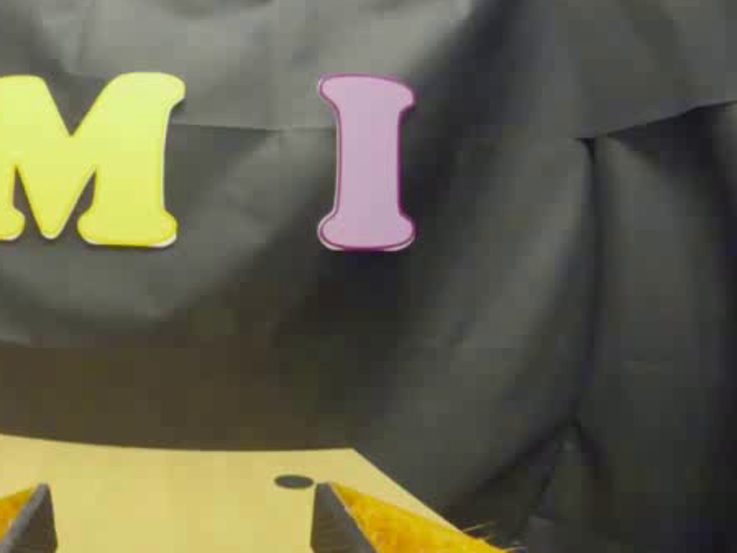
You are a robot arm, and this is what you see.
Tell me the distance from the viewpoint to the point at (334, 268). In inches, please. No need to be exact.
Close to 30 in.
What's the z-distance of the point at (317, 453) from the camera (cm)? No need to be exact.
Close to 76 cm.
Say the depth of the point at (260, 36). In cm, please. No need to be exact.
I'd estimate 79 cm.
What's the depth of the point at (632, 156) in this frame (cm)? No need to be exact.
79 cm from the camera.
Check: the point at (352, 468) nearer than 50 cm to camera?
no
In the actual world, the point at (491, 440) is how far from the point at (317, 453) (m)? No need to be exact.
Best guess: 0.29 m.
